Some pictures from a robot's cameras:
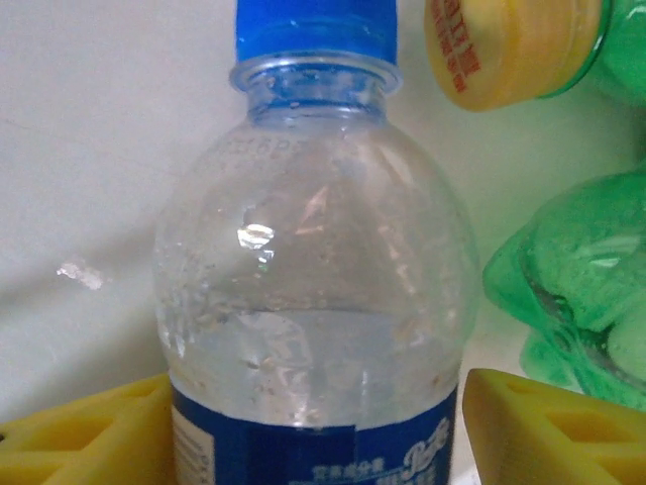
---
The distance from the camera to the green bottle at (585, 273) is 3.2 in.
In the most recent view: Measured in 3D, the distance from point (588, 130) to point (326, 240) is 4.0 in.
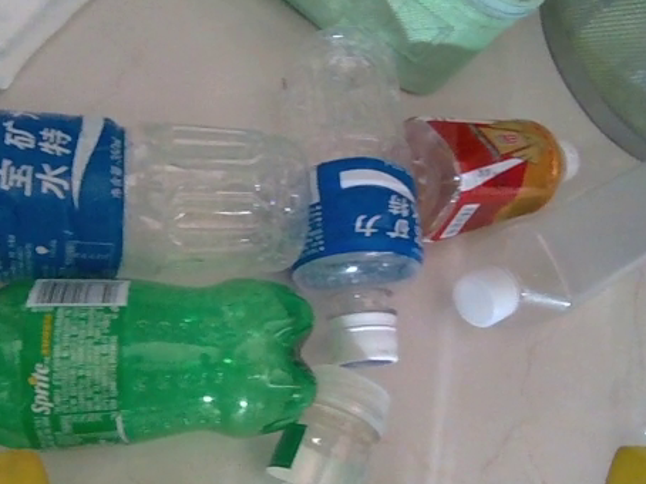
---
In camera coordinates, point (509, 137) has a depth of 12.0 in.
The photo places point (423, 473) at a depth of 11.0 in.
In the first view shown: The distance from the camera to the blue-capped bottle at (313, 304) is 2.5 in.
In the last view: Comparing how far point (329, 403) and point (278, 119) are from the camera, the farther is point (278, 119).
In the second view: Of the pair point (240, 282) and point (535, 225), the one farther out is point (535, 225).
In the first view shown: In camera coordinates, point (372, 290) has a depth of 2.6 in.
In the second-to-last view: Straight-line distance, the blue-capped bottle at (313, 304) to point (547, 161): 3.7 in.
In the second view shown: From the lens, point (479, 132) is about 11.7 in away.
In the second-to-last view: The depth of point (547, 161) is 4.7 in.
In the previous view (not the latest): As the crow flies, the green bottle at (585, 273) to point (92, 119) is 4.5 in.
